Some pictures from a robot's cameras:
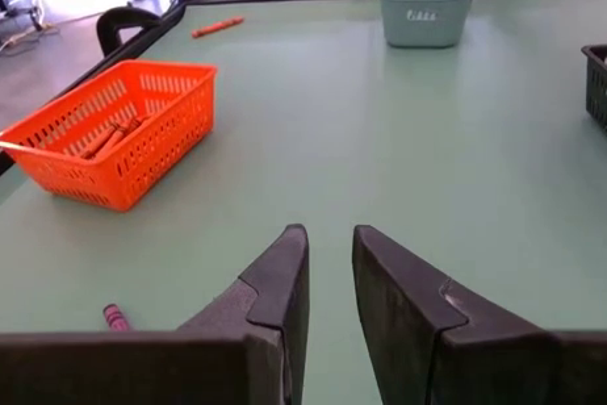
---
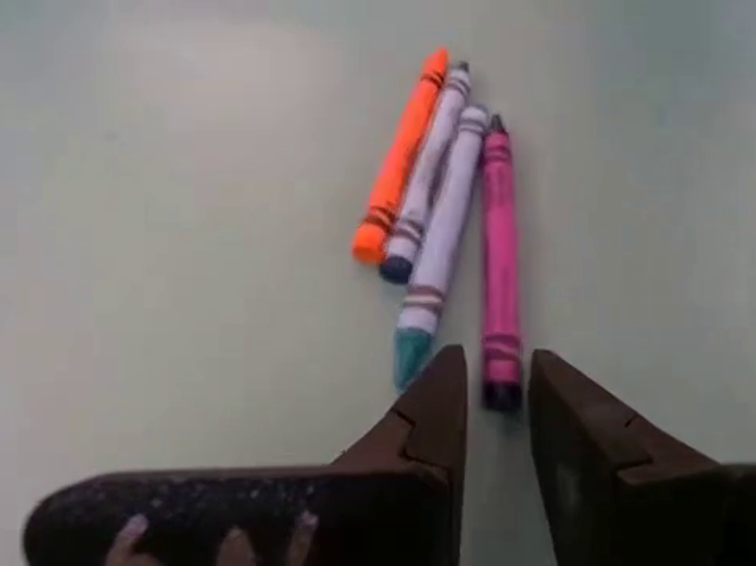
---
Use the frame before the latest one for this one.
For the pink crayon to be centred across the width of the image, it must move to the right.
